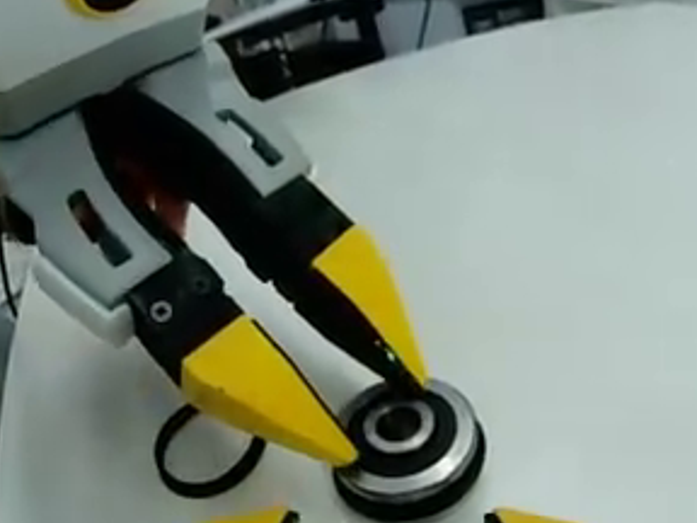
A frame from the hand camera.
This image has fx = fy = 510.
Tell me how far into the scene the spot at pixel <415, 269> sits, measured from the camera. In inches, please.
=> Around 9.1 inches
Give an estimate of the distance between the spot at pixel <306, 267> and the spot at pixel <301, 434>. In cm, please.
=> Around 4.4 centimetres
